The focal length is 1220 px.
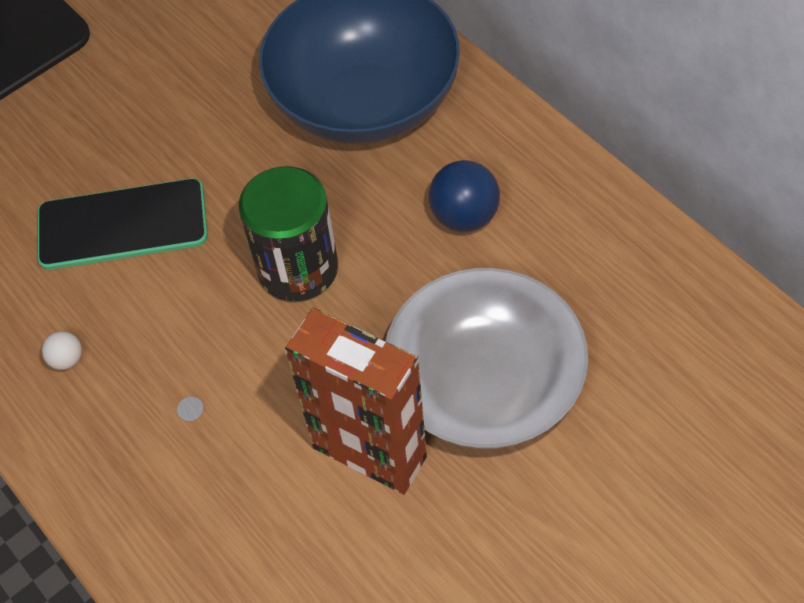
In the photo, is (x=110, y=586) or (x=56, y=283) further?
(x=56, y=283)

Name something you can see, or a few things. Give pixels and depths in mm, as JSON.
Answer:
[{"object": "coin", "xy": [190, 409], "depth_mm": 1045}, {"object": "bowl", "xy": [492, 356], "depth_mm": 1054}]

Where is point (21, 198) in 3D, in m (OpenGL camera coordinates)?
(-0.365, 0.099, -1.173)

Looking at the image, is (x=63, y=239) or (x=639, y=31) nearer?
(x=63, y=239)

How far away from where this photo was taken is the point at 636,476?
99.5cm

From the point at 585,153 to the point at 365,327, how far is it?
0.278 meters

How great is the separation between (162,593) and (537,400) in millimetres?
342

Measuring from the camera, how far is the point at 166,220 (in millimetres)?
1141

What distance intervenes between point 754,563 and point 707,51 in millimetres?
590

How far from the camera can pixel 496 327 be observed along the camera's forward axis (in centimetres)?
106.6

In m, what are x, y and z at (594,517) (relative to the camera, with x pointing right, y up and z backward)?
(0.154, -0.173, -0.979)

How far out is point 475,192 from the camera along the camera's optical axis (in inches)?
42.34

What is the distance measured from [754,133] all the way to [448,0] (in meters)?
0.527

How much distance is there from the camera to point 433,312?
105.9 cm

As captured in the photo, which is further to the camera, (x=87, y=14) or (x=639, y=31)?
(x=639, y=31)

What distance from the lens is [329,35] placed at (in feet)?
4.040

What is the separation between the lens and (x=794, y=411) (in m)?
1.016

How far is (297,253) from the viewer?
1.028 m
